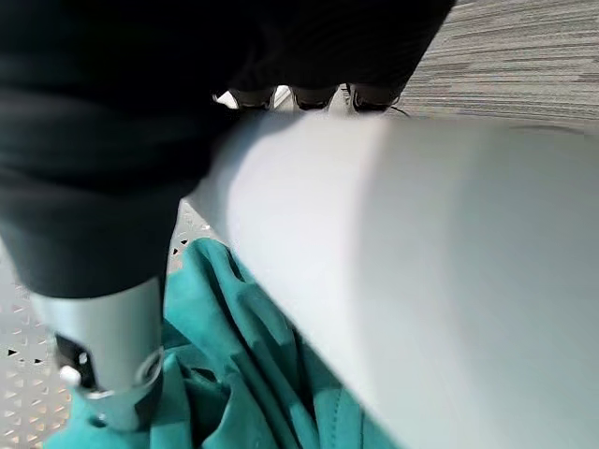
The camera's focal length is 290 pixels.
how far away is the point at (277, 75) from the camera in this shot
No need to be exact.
~3 in

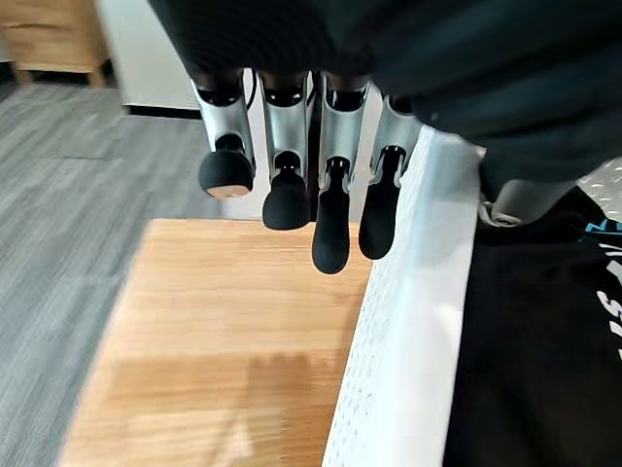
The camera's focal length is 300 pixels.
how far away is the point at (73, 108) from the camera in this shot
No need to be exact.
~53 in

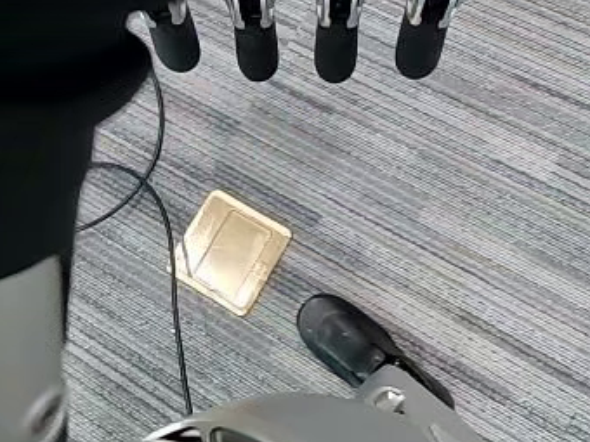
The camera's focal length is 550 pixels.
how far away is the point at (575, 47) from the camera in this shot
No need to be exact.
~24 in

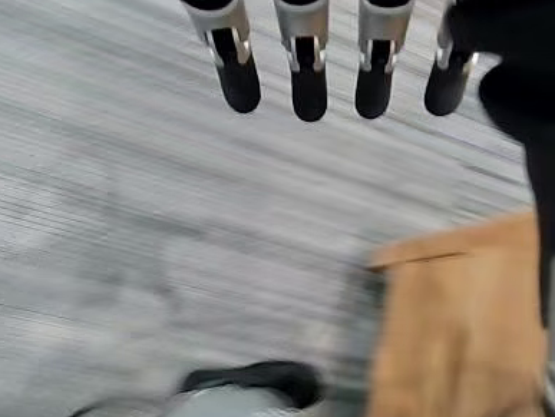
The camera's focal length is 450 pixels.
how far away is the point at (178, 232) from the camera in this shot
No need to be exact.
~24 in

